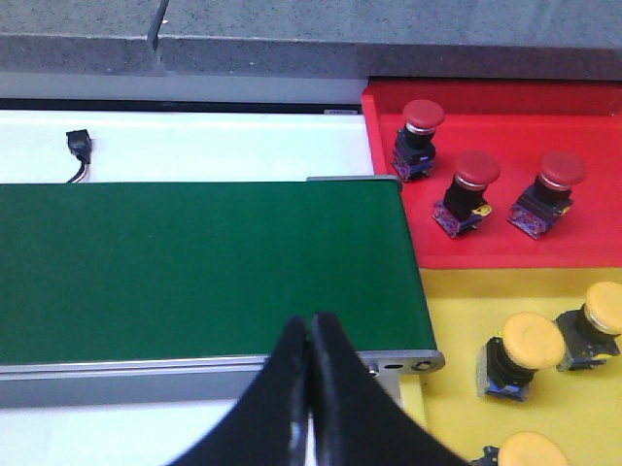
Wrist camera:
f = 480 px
Question: gripper to the yellow tray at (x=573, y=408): go left or go right?
Answer: Right.

Question: Still short of the yellow tray after the jaws advance 30cm straight ahead?
Answer: Nope.

Question: To aim at the yellow tray, must I shift up or down in what my camera sees?
Answer: Down.

